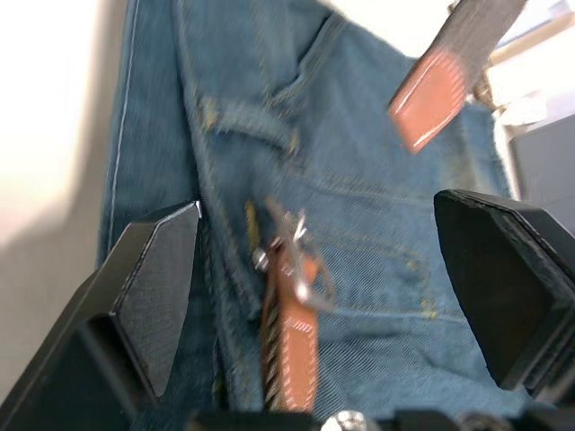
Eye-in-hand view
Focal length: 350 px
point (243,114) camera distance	0.15 meters.
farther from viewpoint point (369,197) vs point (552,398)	Point (369,197).
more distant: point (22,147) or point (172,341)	Point (22,147).
